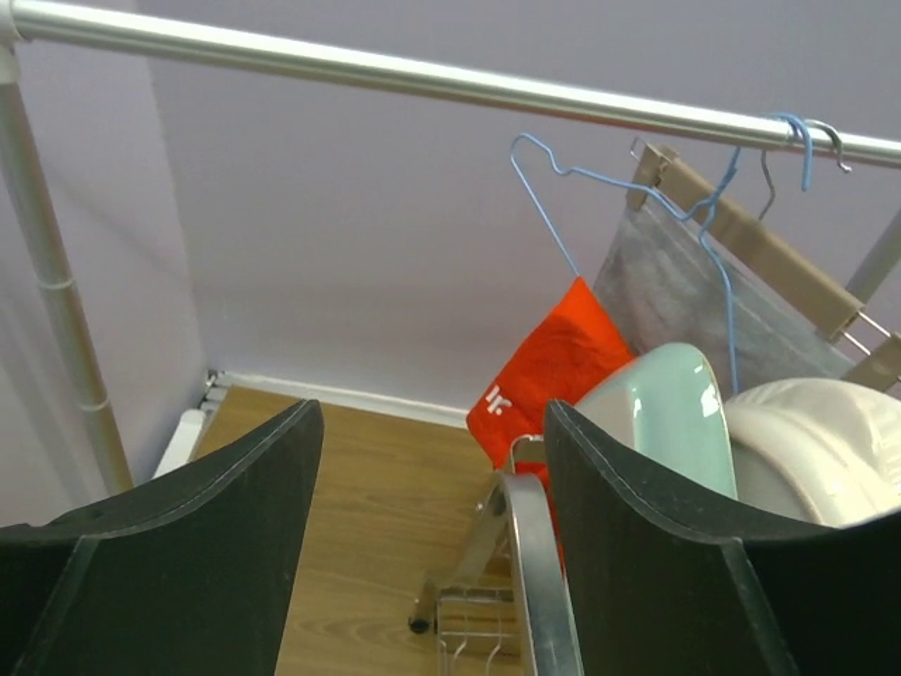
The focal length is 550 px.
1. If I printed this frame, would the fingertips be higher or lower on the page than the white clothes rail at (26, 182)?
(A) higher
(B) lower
(B) lower
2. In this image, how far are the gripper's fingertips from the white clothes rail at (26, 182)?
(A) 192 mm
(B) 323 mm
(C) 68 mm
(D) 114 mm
(B) 323 mm
